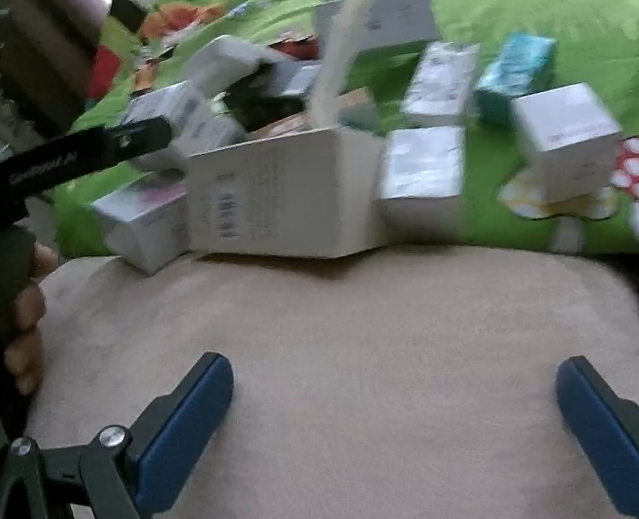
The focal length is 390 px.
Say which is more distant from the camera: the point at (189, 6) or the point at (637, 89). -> point at (189, 6)
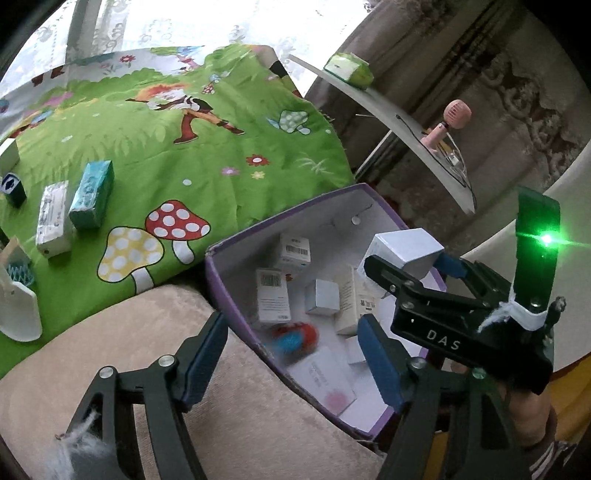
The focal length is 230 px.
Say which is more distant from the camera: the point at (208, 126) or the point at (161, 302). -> point at (208, 126)
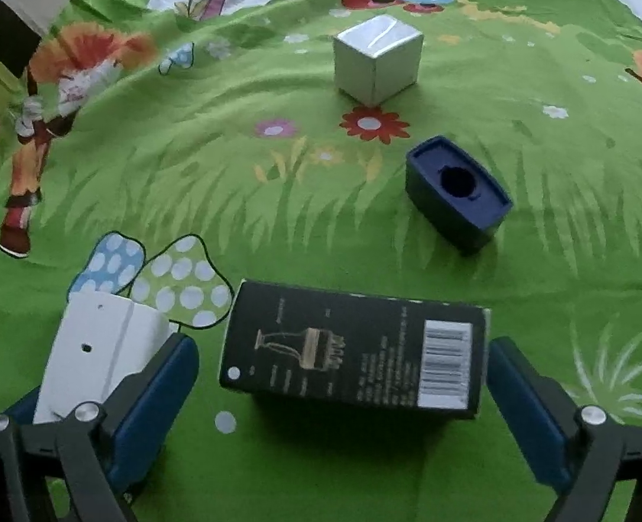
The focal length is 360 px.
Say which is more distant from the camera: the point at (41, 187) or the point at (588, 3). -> point at (588, 3)
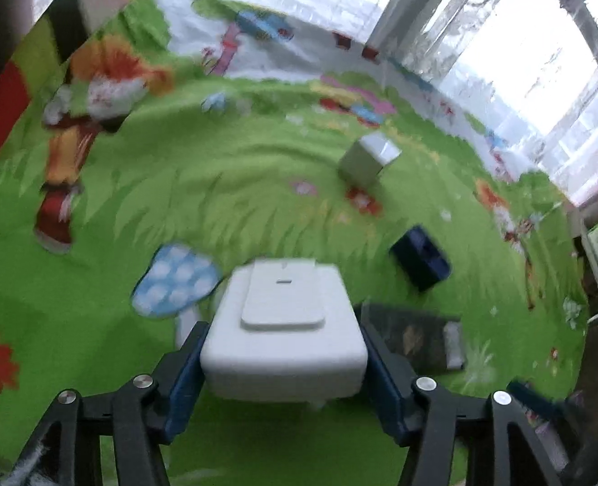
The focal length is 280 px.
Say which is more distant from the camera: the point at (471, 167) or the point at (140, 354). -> point at (471, 167)
